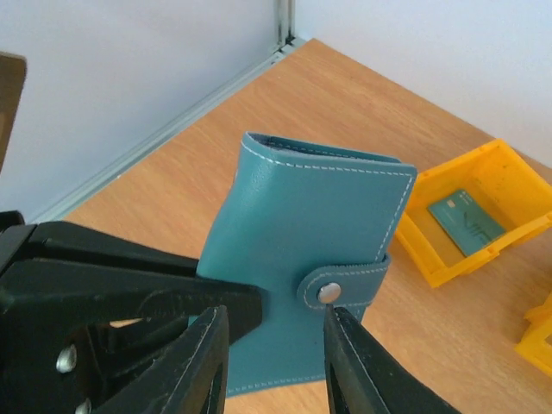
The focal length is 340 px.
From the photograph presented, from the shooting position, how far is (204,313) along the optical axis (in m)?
0.085

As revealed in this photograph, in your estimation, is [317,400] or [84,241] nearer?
[84,241]

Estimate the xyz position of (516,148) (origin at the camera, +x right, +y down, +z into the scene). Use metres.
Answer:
(0.382, -0.088, 0.528)

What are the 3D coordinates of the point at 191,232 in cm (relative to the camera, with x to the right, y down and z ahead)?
(-11.5, 3.9, 47.7)

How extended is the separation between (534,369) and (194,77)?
0.643 metres

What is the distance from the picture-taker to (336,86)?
0.609 m

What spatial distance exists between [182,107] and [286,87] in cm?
19.6

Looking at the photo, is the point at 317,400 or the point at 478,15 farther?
the point at 478,15

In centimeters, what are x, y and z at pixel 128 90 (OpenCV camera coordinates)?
(-22.7, -17.7, 52.6)

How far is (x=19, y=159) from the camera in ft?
1.531

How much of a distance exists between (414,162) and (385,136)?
6.3 centimetres

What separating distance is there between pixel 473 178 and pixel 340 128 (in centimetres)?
21.2

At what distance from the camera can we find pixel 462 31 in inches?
18.62

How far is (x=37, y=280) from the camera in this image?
0.090 m

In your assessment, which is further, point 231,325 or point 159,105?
point 159,105

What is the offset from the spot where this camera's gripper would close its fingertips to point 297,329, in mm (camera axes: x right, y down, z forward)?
(9, 17, 42)

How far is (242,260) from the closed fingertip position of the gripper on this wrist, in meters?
0.030

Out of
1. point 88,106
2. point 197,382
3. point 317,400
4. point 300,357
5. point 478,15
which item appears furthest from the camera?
point 88,106

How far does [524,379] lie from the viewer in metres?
0.373

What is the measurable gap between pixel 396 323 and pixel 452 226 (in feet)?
0.521

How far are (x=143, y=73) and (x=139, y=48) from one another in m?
0.039

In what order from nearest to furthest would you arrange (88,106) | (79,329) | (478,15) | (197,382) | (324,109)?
1. (197,382)
2. (79,329)
3. (478,15)
4. (88,106)
5. (324,109)

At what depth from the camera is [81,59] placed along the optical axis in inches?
17.59

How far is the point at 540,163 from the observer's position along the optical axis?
515mm

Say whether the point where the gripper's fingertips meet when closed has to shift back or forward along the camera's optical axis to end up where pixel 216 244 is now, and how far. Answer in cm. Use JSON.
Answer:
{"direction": "forward", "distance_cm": 2.3}

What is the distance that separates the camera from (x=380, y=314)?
413mm

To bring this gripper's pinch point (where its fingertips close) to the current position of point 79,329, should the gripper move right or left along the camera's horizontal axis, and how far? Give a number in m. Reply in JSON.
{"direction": "left", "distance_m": 0.059}
